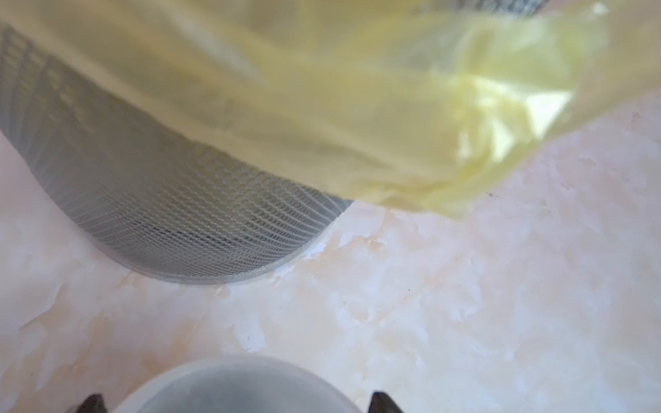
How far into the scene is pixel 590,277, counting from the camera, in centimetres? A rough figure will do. Roughly 27 centimetres.
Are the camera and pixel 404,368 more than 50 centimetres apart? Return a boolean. False
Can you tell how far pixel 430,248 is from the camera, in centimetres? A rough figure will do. 25 centimetres or so.
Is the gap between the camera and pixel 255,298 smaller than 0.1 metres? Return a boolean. False
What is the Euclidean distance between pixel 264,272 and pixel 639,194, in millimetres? The distance is about 259 millimetres.
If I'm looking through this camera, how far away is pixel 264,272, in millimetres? Close to 207 millimetres.
